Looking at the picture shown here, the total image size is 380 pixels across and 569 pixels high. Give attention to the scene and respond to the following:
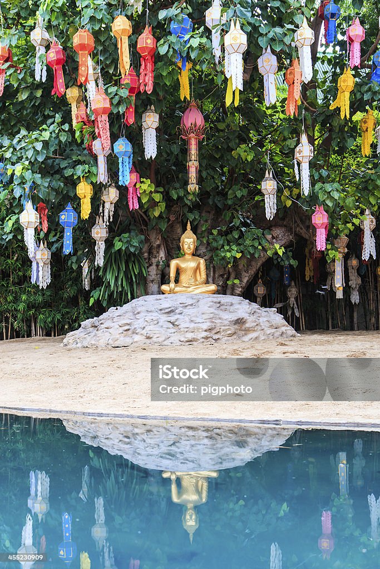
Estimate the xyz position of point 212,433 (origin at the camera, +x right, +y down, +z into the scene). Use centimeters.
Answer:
(13, 87, 333)

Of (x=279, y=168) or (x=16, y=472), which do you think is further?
(x=279, y=168)

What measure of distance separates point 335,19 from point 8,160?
4183mm

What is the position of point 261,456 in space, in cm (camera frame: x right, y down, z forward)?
(36, 86, 286)

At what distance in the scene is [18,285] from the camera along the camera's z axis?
9.38 metres

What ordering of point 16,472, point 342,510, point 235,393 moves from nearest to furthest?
point 342,510 < point 16,472 < point 235,393

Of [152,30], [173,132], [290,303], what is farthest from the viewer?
[290,303]

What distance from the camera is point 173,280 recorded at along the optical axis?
8109 mm

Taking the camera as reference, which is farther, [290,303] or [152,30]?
[290,303]

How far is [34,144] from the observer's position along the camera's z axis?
22.1 feet

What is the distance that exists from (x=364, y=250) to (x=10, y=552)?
23.3 feet

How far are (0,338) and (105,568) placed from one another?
27.6 feet

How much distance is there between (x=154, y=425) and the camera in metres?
3.55

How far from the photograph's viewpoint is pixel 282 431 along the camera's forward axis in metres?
3.33

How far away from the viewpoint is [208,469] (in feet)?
8.80

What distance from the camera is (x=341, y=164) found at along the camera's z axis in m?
8.88

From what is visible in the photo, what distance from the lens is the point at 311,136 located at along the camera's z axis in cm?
779

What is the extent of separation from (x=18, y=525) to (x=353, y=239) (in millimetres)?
9305

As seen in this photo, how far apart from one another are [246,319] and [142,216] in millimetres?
2302

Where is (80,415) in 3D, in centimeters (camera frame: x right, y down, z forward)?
(-75, 90, 393)

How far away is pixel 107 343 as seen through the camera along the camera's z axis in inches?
269

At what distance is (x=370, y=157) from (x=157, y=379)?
565cm

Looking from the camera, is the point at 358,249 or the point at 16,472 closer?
the point at 16,472
